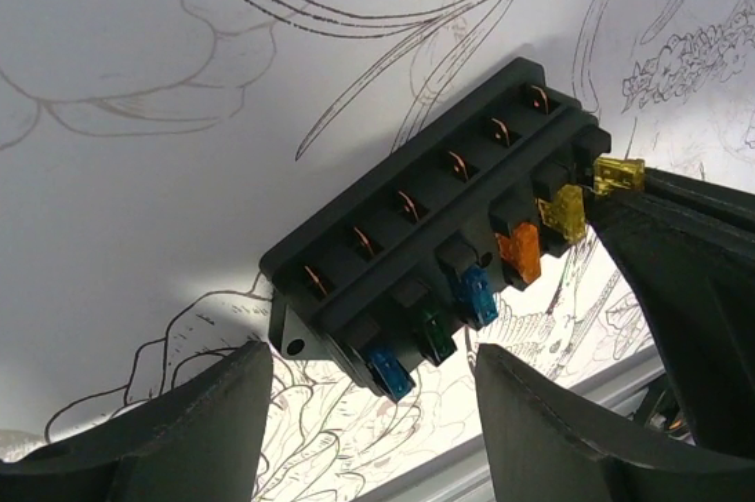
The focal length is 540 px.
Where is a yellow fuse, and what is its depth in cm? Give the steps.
Position in the image: (562, 215)
Endpoints: (558, 192), (571, 243)
Span in pixels = sqrt((571 - 558)^2 + (243 - 192)^2) = 53 px
Real span ≈ 1.5 cm
Depth = focal length * real span / span in pixels = 540 * 1.5 / 53 = 15.3 cm
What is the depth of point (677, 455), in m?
0.069
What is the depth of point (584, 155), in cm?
14.6
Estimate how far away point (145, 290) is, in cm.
12.2
